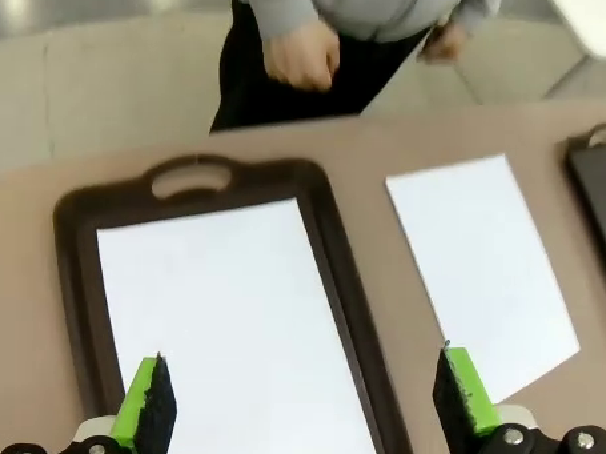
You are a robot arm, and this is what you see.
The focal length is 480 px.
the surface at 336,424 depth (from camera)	45 cm
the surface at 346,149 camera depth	57 cm
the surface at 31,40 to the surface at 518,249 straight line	168 cm
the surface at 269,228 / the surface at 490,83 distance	196 cm
